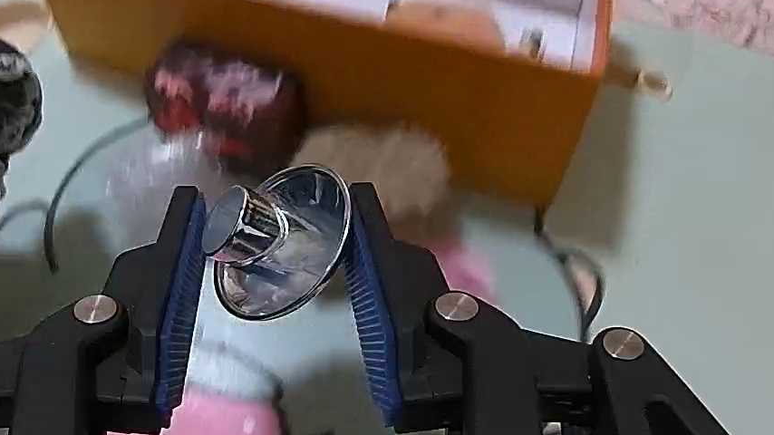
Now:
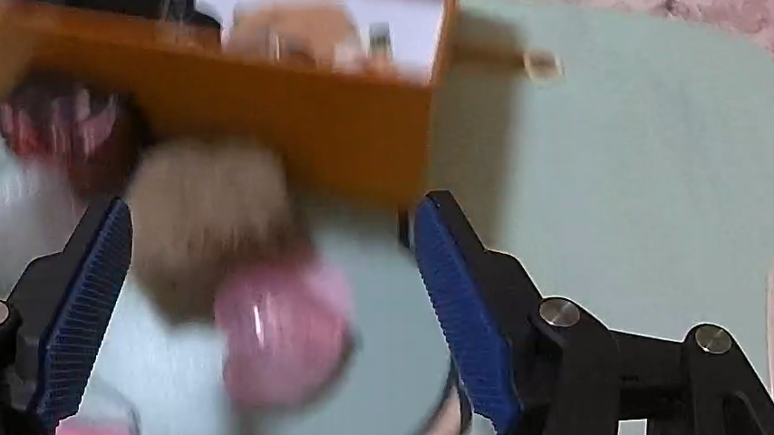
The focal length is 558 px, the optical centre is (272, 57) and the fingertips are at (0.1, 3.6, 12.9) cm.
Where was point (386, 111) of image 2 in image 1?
[548, 107]
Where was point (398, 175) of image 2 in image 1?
[547, 170]
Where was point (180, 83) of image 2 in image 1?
[348, 62]
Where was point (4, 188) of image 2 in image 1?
[153, 153]
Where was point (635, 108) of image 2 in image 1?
[737, 131]
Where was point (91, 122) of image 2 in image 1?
[254, 92]
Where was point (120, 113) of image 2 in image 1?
[285, 86]
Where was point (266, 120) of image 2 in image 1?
[429, 108]
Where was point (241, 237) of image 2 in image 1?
[405, 218]
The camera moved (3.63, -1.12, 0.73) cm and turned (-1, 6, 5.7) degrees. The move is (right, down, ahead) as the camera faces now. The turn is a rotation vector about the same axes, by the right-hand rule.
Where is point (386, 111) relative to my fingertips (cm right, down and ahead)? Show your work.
Same point in image 1: (548, 107)
Lens distortion: too large to triangulate
Estimated depth ≈ 14.8 cm
Right of the camera = (x − centre x) × depth / focal length = (386 − 272) × 14.8 / 558 = 3.0 cm
Down from the camera = (y − centre y) × depth / focal length = (111 − 57) × 14.8 / 558 = 1.4 cm
From the fingertips = (right, down, depth) − fingertips = (3.0, 1.4, 14.8) − (0.1, 3.6, 12.9) = (2.9, -2.2, 1.9) cm
Between the fingers? no
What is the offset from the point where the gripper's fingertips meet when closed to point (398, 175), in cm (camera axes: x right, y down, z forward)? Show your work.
Same point in image 1: (547, 170)
Lens distortion: too large to triangulate
Estimated depth ≈ 16.7 cm
Right of the camera = (x − centre x) × depth / focal length = (398 − 272) × 16.7 / 558 = 3.8 cm
Down from the camera = (y − centre y) × depth / focal length = (175 − 57) × 16.7 / 558 = 3.5 cm
From the fingertips = (right, down, depth) − fingertips = (3.8, 3.5, 16.7) − (0.1, 3.6, 12.9) = (3.7, -0.1, 3.8) cm
Between the fingers? no
